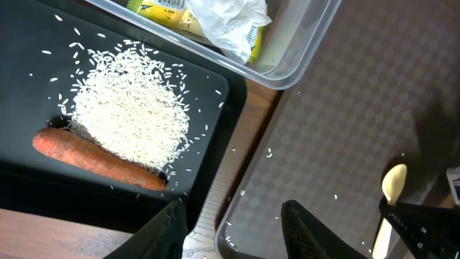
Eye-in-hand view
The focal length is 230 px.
Q1. Is 3.2 inches more than the distance from the fingertips to the carrot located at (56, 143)?
A1. No.

Q2. Would moving the gripper 9 inches in its pointing direction leave it still before the black tray located at (70, 195)?
A2. No.

Q3. Left/right offset of the black tray located at (70, 195) with respect to the end effector?
A3. 6.6 inches left.

